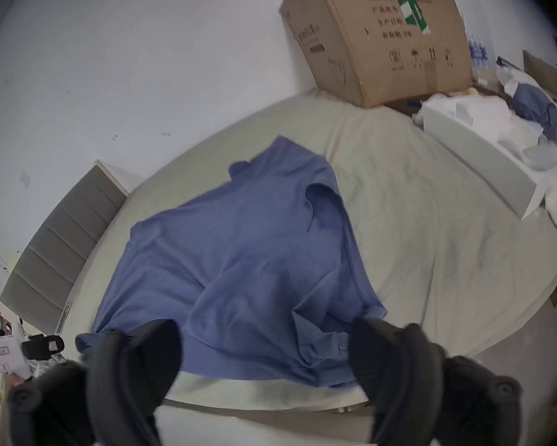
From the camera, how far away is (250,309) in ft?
0.717

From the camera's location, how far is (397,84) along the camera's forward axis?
1.475 feet

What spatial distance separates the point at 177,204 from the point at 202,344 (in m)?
0.464

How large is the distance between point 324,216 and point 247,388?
244 mm

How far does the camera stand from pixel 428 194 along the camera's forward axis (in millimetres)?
239

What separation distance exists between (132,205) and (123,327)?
0.842 metres

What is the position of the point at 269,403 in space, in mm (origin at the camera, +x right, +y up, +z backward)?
(-5, -183, -148)

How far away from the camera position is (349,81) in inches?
20.52

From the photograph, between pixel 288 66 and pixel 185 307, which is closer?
pixel 185 307

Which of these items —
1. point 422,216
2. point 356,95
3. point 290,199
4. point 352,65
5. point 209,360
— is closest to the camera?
point 209,360

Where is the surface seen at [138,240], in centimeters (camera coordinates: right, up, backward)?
(-41.4, -4.8, -49.8)

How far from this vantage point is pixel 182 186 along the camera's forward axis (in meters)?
0.644

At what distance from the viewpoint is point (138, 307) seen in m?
0.299

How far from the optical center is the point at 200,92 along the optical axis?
2.980ft

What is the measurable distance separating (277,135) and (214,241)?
410mm

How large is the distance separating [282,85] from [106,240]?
1.228m

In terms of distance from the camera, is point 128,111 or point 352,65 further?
point 128,111

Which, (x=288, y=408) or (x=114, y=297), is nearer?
(x=288, y=408)

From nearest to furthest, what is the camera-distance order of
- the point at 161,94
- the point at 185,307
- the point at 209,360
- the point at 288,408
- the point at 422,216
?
1. the point at 288,408
2. the point at 209,360
3. the point at 422,216
4. the point at 185,307
5. the point at 161,94

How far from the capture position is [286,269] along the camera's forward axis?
0.247m

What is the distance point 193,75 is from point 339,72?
0.777 metres

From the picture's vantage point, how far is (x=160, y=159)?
1.137 meters

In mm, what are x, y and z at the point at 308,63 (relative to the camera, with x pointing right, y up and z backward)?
(175, 846, -845)
